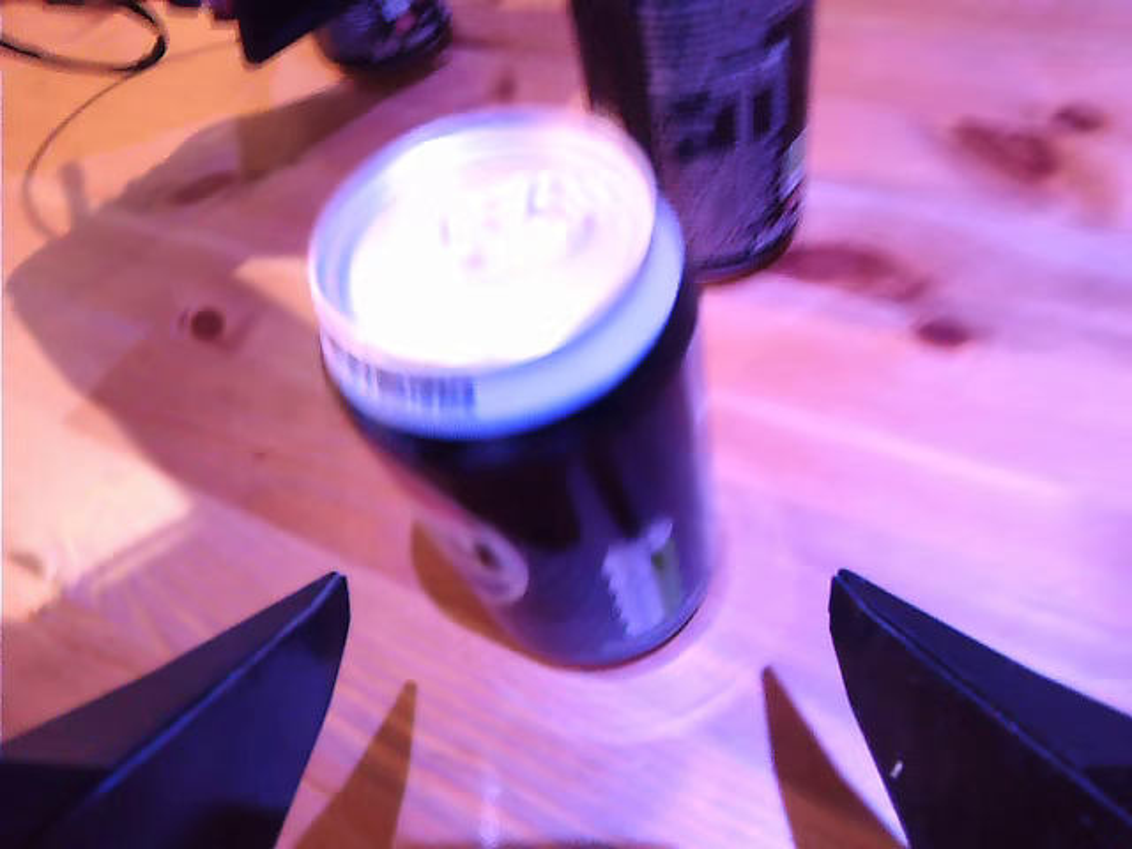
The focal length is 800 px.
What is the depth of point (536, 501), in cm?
12.6
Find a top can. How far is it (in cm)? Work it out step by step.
Pixel: (481, 255)
Endpoints: (315, 306), (678, 236)
Size in pixels = sqrt((678 - 315)**2 + (306 - 236)**2) = 370 px
True size ~ 5.6 cm
Depth = focal length * true size / size in pixels = 800 * 5.6 / 370 = 12.1 cm
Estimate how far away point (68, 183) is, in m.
0.360
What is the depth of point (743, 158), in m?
0.219
